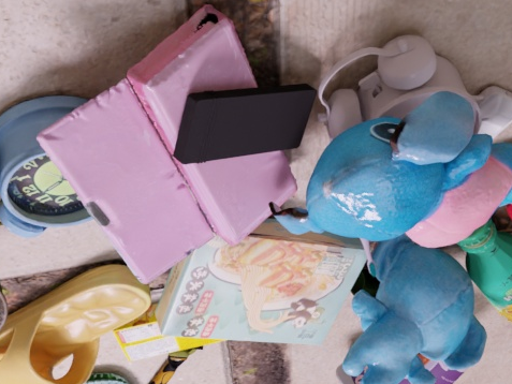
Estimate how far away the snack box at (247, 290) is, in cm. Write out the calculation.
Opposite edges: (167, 275), (353, 286)
Actual span: about 19.5 cm
Span in pixels = sqrt((353 - 167)^2 + (286 - 275)^2) = 186 px
Focal length: about 980 px
Depth = focal length * actual span / span in pixels = 980 * 19.5 / 186 = 102.7 cm
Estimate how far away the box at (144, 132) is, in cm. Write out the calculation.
Opposite edges: (84, 205), (256, 80)
Actual span: about 17.9 cm
Span in pixels = sqrt((256 - 84)^2 + (205 - 80)^2) = 213 px
Depth = focal length * actual span / span in pixels = 980 * 17.9 / 213 = 82.4 cm
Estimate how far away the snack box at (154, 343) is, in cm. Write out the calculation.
Opposite edges: (127, 358), (219, 339)
Actual span: about 10.7 cm
Span in pixels = sqrt((219 - 127)^2 + (358 - 339)^2) = 94 px
Depth = focal length * actual span / span in pixels = 980 * 10.7 / 94 = 111.6 cm
